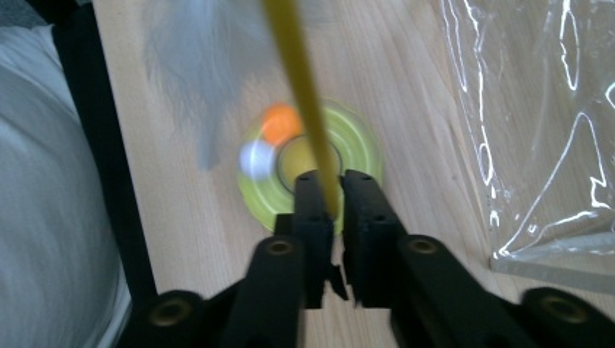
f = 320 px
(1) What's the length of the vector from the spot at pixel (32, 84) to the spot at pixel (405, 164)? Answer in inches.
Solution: 12.8 in
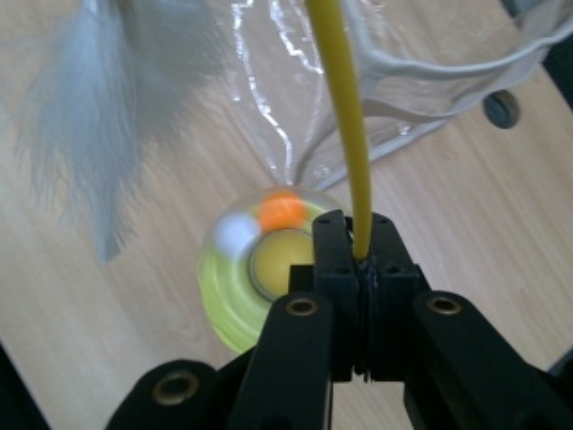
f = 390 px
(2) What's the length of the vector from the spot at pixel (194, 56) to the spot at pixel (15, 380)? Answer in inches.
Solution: 12.1 in
